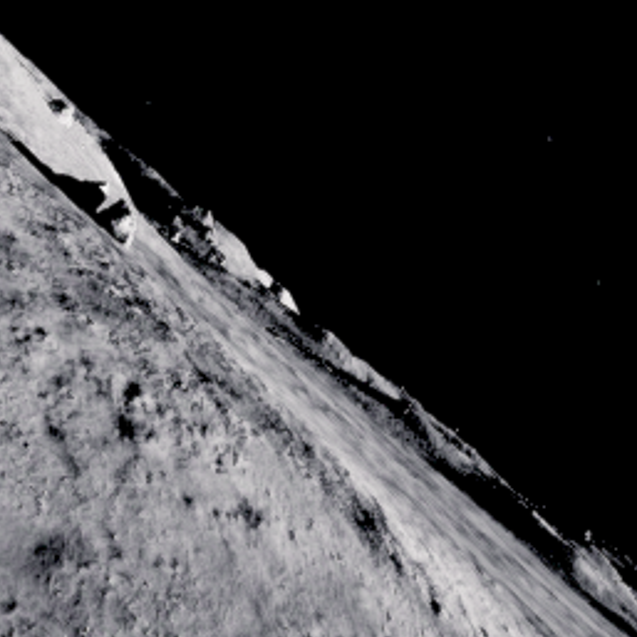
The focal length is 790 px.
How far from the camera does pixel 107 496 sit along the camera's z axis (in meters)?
12.0

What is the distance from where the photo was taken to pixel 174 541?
1240 centimetres

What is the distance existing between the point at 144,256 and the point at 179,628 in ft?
169

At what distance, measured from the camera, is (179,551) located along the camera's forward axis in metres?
12.3

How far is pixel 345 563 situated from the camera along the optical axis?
1798 cm

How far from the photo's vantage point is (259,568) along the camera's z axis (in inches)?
551

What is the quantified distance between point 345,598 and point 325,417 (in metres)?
43.2

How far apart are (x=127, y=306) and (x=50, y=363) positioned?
9223mm

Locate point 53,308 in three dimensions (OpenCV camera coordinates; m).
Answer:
(-5.54, -0.19, 17.55)

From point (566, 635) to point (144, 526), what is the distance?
39.1 metres

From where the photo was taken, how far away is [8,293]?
52.8 feet

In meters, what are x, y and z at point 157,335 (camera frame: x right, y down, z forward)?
(-4.49, 0.52, 23.32)

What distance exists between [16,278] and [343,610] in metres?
9.61

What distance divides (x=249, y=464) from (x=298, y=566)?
3620 mm

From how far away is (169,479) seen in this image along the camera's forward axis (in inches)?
559

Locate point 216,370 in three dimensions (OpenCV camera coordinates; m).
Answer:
(-3.16, 1.72, 26.18)

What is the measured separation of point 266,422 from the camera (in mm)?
24664

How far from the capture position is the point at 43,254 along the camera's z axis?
21284mm
